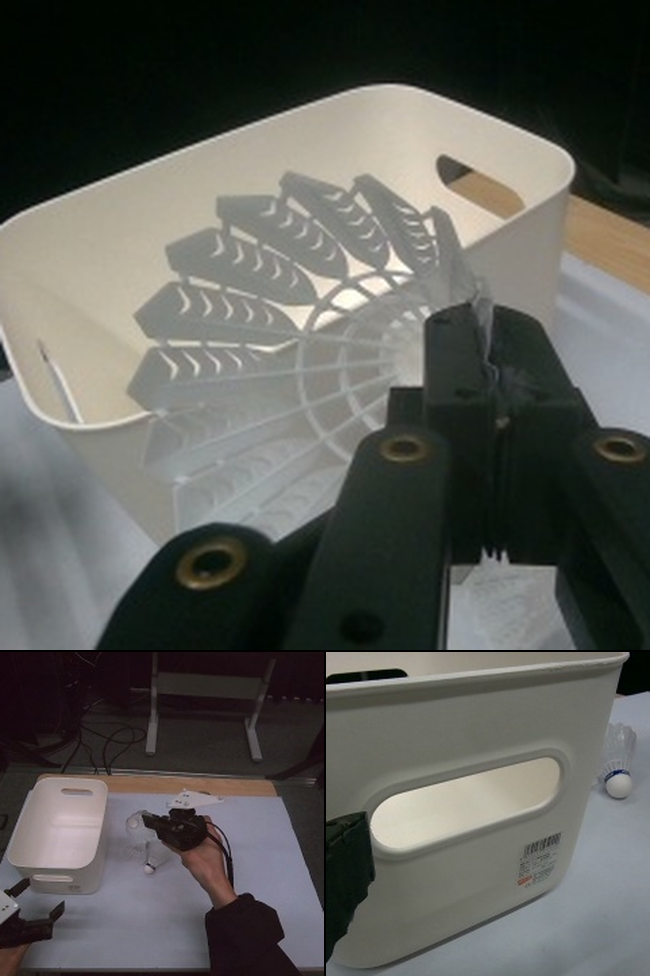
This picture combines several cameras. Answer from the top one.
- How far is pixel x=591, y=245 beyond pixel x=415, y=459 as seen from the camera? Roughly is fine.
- Around 41 centimeters
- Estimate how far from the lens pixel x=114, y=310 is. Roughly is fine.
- Around 37 centimeters
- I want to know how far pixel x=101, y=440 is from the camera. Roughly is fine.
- Around 20 centimeters
